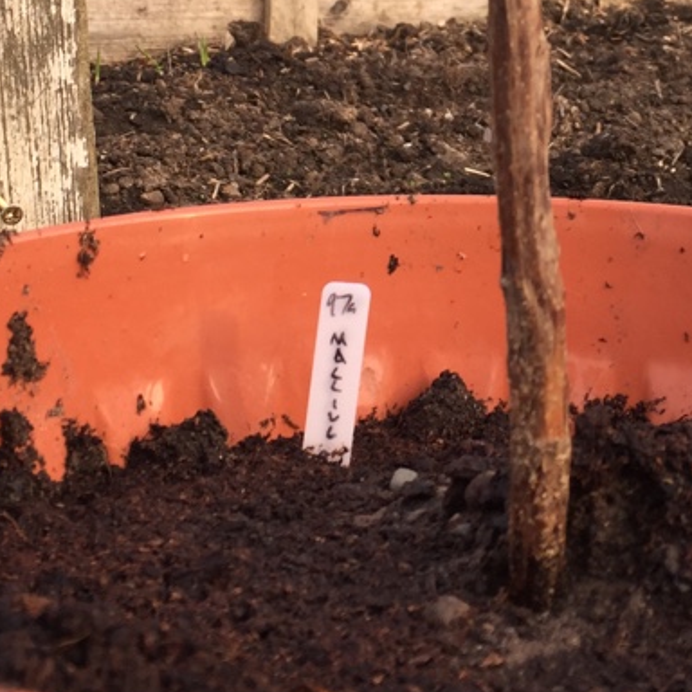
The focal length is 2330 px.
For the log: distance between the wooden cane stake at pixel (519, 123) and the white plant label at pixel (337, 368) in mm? 157 mm
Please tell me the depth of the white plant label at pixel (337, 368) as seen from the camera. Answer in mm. 959 mm
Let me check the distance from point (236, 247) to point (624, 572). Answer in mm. 207 mm
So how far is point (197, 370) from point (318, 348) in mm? 51 mm
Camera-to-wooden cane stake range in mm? 865 mm
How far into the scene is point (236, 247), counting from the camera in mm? 960 mm
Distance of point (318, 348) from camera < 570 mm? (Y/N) N
